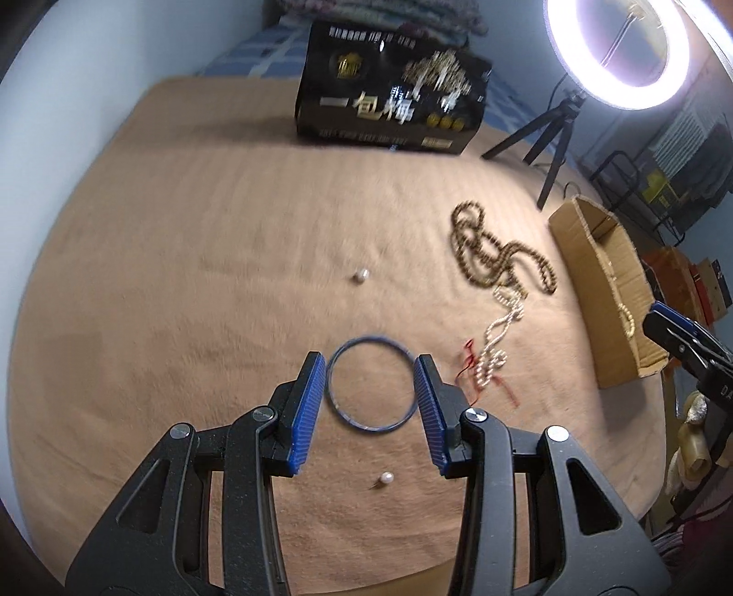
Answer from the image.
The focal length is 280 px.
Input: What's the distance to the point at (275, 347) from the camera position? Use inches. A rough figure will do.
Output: 7 in
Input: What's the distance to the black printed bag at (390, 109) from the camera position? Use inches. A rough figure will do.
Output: 11 in
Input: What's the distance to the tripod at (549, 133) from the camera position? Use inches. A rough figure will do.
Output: 14 in
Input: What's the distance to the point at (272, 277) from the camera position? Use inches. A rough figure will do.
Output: 8 in
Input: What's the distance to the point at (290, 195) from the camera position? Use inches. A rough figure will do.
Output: 10 in
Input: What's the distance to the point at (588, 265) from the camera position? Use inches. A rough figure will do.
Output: 11 in
